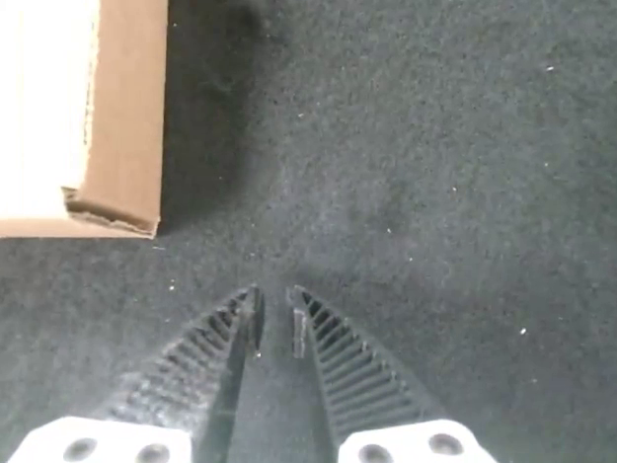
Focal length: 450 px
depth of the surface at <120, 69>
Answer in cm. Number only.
12.9
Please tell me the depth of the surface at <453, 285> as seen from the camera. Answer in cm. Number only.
15.5
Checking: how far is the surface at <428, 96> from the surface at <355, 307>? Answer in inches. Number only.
3.1
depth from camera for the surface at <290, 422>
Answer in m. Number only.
0.155
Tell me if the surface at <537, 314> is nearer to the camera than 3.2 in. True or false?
False
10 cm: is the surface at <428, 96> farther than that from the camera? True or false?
True
